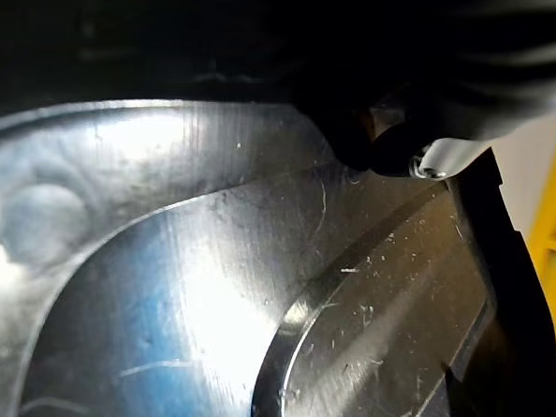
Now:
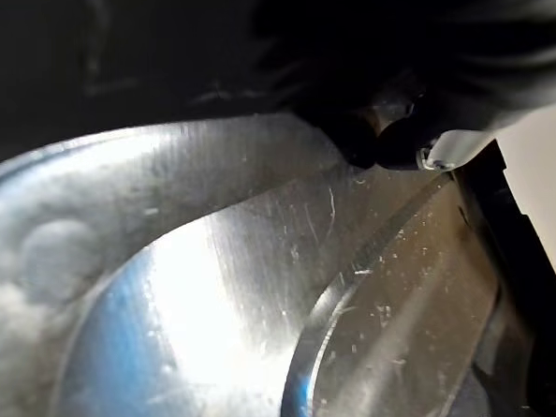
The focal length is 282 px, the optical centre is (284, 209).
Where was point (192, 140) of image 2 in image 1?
moved
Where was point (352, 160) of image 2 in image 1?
moved
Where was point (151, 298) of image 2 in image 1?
moved
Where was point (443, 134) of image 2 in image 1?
on the gripper
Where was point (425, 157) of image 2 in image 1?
on the gripper
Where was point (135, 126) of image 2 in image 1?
moved
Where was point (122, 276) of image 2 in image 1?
moved
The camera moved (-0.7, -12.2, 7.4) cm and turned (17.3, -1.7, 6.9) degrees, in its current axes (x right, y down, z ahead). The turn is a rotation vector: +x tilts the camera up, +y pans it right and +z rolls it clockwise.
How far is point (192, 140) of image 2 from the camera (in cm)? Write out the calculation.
Match in image 1: it moved, so can't triangulate
Depth ≈ 8.7 cm
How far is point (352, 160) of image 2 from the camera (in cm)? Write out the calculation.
Match in image 1: it moved, so can't triangulate
Depth ≈ 11.4 cm
